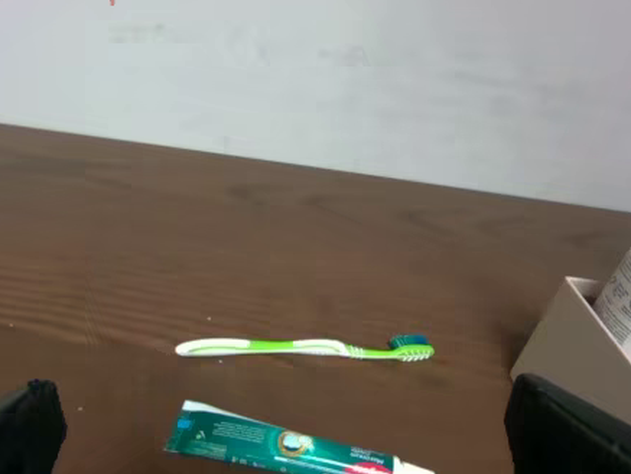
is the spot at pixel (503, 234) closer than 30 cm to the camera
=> No
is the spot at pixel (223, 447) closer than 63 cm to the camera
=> Yes
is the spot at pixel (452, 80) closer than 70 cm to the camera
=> Yes
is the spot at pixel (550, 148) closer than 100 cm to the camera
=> Yes
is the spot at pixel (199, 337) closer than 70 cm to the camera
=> Yes
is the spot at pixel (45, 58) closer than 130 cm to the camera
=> Yes
